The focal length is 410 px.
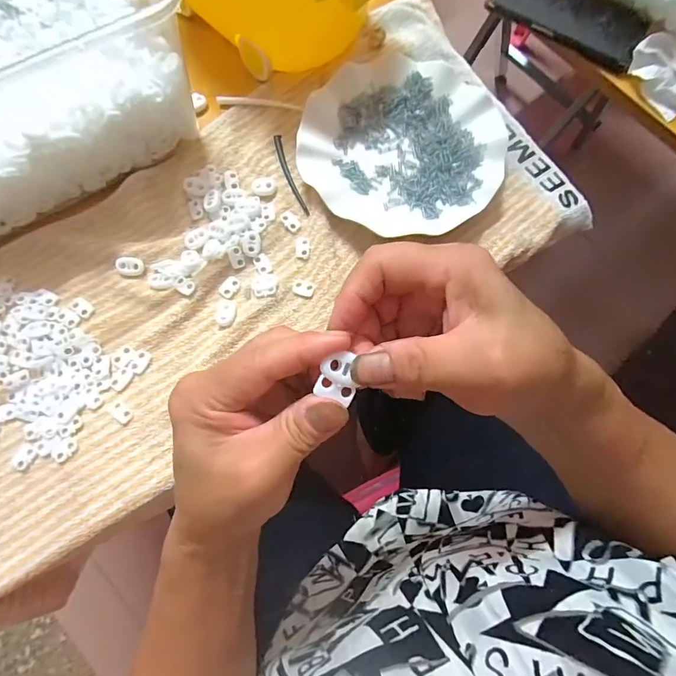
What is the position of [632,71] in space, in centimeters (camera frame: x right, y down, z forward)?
(30.6, -27.7, 42.5)

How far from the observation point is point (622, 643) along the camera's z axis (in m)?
0.17

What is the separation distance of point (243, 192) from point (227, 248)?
0.190ft

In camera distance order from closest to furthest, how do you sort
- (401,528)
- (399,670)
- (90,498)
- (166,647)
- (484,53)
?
(399,670) < (166,647) < (90,498) < (401,528) < (484,53)

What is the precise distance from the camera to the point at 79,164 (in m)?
0.32

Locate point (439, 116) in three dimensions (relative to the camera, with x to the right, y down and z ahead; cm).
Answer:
(9.7, -21.4, 39.2)

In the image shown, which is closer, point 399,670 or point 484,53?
point 399,670

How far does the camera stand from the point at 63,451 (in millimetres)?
316

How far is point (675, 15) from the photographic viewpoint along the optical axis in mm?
411

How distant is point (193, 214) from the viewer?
1.204 ft

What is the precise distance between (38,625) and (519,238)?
98.6 cm

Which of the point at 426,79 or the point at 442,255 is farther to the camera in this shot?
the point at 426,79

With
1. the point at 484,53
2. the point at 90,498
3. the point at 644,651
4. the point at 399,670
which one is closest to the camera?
the point at 644,651

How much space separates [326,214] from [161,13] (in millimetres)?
174

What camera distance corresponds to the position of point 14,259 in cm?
35.5

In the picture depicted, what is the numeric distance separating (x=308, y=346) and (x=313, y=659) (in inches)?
7.56

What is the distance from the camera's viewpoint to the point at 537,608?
19.6 centimetres

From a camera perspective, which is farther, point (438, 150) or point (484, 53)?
point (484, 53)

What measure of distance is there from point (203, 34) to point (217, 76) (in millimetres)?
56

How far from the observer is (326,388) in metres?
0.18

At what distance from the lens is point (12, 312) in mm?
340

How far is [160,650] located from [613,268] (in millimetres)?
1310

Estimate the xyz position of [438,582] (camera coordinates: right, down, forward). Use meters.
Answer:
(0.060, 0.144, 0.244)
